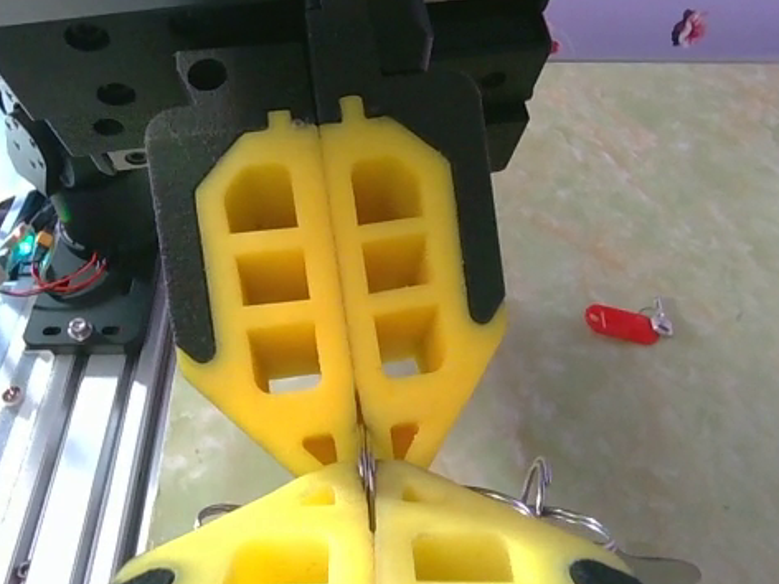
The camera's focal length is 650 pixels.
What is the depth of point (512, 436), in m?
0.35
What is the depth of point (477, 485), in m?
0.33
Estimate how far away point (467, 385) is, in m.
0.10
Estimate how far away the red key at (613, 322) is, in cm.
41.0
